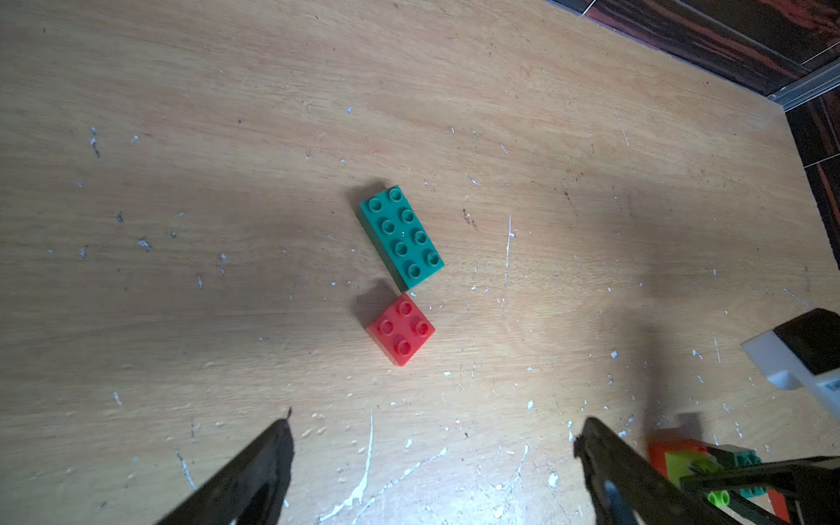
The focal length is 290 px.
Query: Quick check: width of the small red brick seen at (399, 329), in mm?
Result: 33 millimeters
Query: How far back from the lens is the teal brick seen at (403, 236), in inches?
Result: 8.0 inches
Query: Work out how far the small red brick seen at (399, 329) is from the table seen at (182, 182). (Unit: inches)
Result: 6.2 inches
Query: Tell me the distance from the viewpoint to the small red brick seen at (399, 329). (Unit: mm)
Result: 190 millimeters
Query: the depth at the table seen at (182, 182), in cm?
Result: 17.8 centimeters
